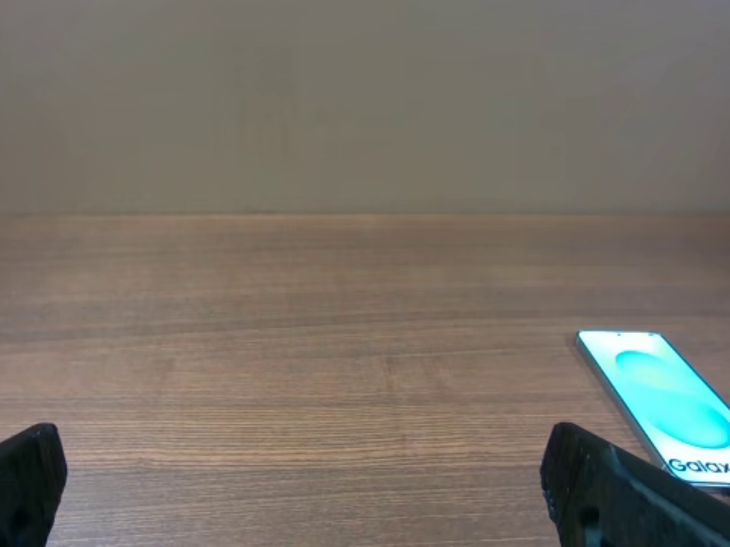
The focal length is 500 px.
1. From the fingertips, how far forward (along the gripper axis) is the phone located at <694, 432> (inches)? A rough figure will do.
7 inches.
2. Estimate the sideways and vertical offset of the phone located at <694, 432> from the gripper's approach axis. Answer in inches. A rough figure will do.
Right by 10 inches, down by 6 inches.
